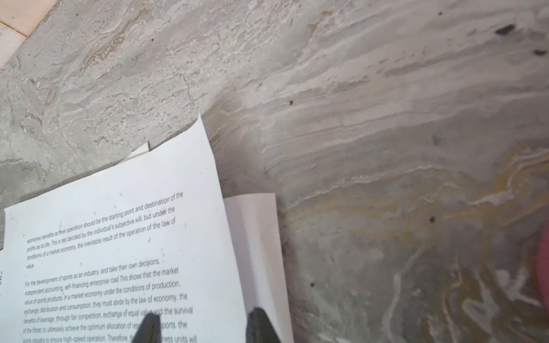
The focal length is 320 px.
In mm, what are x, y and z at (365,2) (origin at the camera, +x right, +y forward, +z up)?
(36, 146, 68)

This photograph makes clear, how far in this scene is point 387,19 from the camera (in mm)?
142

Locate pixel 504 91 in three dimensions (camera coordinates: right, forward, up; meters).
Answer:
(0.071, 0.124, 0.025)

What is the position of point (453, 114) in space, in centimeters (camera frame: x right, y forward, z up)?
(5.9, 12.8, 1.9)

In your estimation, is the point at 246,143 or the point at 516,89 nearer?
the point at 516,89

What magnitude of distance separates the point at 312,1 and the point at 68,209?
0.195m

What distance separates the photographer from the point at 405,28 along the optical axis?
0.139 m

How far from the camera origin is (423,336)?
0.399 ft

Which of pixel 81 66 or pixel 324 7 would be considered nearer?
pixel 324 7

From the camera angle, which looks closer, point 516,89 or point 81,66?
point 516,89

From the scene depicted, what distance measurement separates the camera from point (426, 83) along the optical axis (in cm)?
13.3

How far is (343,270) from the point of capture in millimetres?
133

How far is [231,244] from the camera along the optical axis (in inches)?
5.90

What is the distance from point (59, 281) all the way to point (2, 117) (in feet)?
0.623

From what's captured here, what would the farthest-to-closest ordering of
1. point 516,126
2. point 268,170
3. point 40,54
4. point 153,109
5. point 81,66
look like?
point 40,54, point 81,66, point 153,109, point 268,170, point 516,126

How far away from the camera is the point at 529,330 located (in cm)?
11.4

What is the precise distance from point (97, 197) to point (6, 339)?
0.126 metres

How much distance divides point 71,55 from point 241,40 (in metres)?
0.168

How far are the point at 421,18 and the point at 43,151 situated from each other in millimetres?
262

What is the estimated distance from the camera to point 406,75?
0.136 metres

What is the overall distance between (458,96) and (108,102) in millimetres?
194

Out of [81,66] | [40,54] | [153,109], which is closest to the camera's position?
[153,109]

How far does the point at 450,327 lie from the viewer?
12.0 cm
